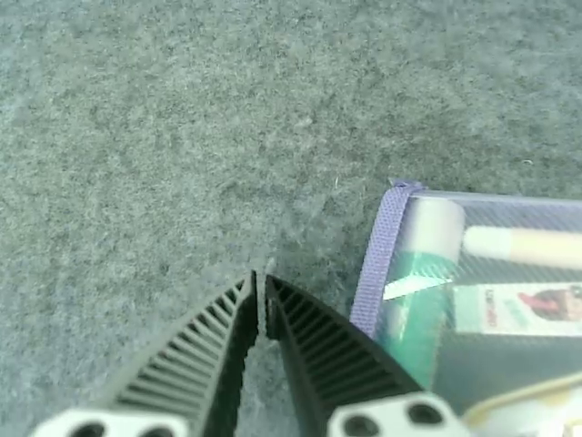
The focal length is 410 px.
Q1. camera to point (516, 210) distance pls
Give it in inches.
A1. 6 in.

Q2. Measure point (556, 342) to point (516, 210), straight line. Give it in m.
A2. 0.05 m.

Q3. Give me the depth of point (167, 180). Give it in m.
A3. 0.18 m.

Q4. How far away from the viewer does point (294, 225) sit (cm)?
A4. 17 cm.

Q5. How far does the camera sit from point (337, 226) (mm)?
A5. 171 mm.

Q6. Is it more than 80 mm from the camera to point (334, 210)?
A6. Yes.

